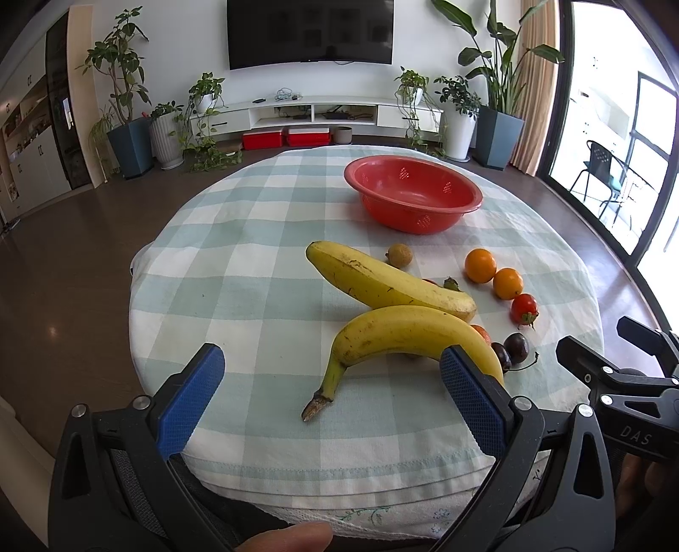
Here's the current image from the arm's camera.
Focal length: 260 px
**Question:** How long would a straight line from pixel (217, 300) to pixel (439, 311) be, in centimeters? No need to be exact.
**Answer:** 20 cm

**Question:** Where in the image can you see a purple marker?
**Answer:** Can't see any purple marker

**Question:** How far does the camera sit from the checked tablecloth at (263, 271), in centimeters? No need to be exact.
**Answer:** 27 cm

